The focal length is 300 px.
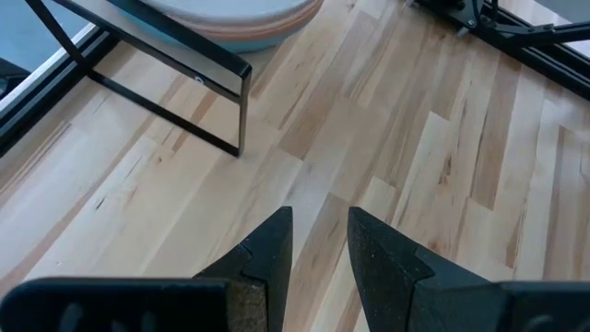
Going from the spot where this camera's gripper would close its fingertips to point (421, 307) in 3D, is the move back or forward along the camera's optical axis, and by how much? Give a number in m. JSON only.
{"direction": "back", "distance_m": 0.052}

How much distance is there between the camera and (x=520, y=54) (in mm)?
523

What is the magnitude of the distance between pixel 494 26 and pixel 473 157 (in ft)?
0.84

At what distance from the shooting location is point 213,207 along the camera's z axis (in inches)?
13.08

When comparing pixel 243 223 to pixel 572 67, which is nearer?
pixel 243 223

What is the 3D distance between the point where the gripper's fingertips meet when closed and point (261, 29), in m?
0.15

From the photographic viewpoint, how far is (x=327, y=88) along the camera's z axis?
420mm

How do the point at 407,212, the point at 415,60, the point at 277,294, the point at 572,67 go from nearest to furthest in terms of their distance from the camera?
the point at 277,294 < the point at 407,212 < the point at 415,60 < the point at 572,67

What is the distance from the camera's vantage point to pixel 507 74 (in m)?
0.51

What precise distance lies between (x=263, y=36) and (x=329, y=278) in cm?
25.7

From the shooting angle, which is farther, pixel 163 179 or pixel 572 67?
pixel 572 67

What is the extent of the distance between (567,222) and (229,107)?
510 millimetres

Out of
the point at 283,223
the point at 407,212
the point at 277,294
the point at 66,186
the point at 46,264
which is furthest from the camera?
the point at 407,212

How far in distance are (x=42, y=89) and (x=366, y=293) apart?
392mm

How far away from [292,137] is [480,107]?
31.8cm

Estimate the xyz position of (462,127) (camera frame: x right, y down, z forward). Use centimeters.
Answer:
(25.1, -6.2, 45.0)

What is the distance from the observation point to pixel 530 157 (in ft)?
1.51

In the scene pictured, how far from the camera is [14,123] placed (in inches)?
11.84

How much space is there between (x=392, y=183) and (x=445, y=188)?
0.265ft

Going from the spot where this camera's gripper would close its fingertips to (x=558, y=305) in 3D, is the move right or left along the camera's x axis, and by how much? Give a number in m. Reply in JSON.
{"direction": "right", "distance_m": 0.022}

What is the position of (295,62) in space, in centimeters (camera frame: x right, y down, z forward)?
(-0.2, -15.1, 42.3)

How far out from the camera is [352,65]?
1.456 ft

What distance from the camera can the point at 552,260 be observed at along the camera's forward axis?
406 mm

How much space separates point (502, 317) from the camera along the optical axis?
0.04 metres

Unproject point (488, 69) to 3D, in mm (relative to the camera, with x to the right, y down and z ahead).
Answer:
(328, -170, 507)

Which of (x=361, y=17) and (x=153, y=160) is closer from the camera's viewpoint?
(x=153, y=160)

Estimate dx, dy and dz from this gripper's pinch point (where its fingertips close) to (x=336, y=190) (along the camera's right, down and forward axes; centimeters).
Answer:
(3.8, 0.8, 26.2)
